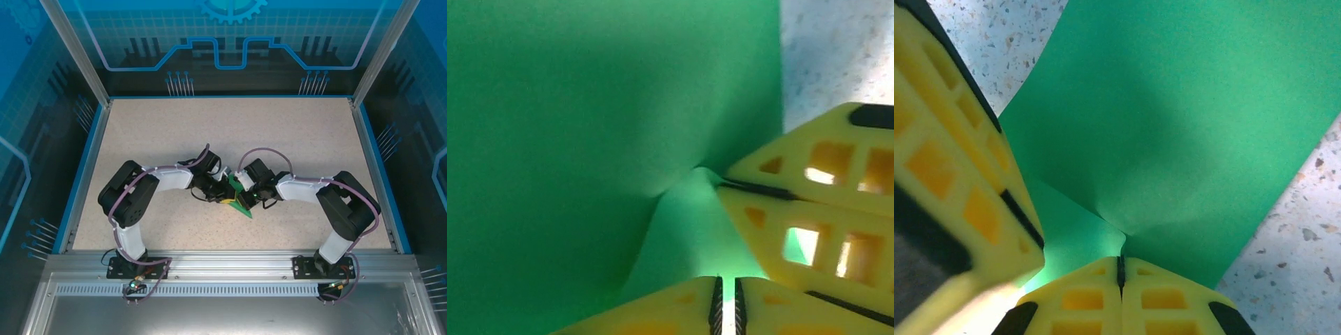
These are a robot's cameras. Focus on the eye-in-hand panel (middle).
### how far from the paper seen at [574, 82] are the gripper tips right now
0.057 m.

